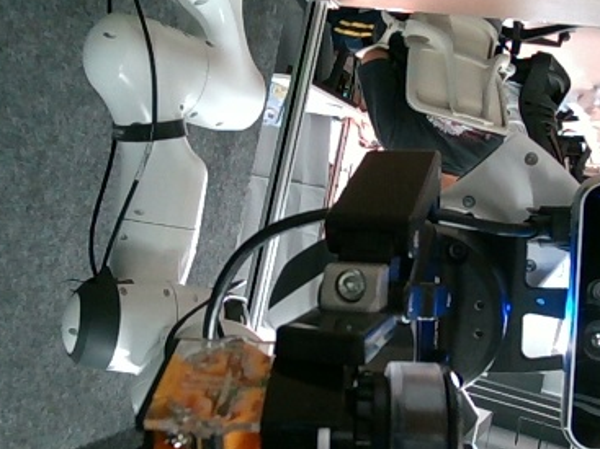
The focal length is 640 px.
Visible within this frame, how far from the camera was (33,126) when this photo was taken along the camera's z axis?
96.4cm

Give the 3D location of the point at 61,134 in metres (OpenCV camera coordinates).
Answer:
(-0.368, -0.140, 1.012)

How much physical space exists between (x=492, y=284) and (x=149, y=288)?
0.463 m

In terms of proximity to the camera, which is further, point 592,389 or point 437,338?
point 437,338

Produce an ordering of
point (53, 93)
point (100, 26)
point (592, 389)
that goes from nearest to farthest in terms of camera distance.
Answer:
1. point (592, 389)
2. point (100, 26)
3. point (53, 93)

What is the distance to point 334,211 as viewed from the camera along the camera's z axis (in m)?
0.217

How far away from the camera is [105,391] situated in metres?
1.221

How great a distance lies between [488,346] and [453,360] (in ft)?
0.065

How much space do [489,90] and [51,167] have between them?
1.808m

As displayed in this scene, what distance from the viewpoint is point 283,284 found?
1.127 ft

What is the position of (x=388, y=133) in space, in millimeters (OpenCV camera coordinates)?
(346, -355, 2447)

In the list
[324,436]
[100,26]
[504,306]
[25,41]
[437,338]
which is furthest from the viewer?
[25,41]

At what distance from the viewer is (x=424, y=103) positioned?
229.6 centimetres

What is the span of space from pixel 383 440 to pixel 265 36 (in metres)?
1.437

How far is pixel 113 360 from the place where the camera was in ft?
2.078

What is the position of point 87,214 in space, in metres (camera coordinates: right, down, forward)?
(-0.355, -0.016, 1.092)

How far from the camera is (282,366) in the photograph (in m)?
0.149

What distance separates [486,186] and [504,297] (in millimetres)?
57

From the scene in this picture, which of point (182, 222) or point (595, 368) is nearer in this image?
point (595, 368)

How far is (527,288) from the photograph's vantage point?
0.272 m

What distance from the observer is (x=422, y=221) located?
238 millimetres

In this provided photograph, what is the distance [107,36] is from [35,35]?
0.291 meters

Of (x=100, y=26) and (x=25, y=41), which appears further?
(x=25, y=41)
